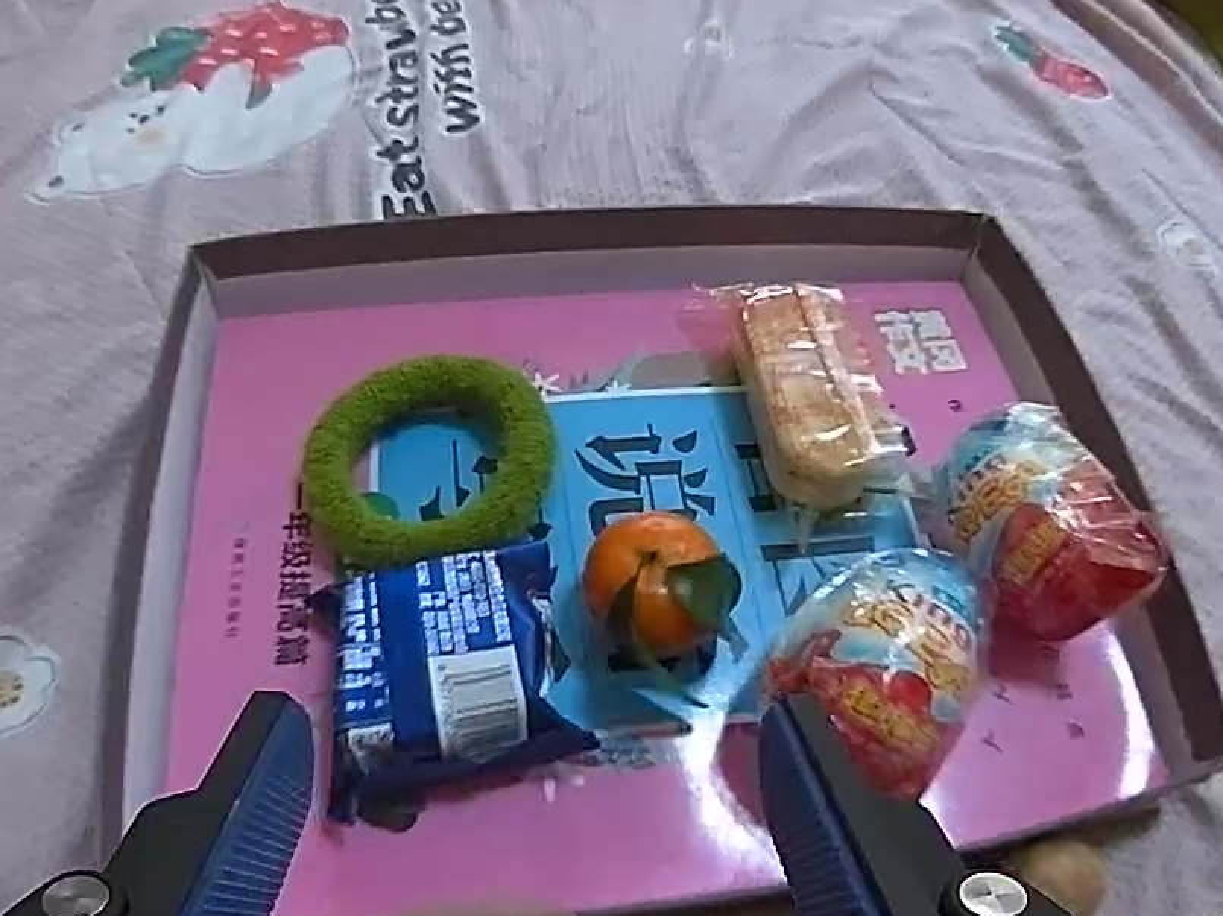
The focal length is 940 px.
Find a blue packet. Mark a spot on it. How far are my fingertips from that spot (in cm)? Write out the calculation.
Where the fingertips would meet: pixel (542, 714), depth ≈ 13.1 cm
Blue packet: pixel (453, 658), depth ≈ 22.5 cm
Ahead = object depth - fingertip depth = 22.5 - 13.1 = 9.4 cm
Right of the fingertips ≈ -2.2 cm
Down from the fingertips ≈ 1.1 cm
Distance = √(ahead² + right² + down²) = √(9.4² + (-2.2)² + 1.1²) = 9.7 cm
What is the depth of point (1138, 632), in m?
0.25
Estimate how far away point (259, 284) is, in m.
0.32
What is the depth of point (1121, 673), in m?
0.24
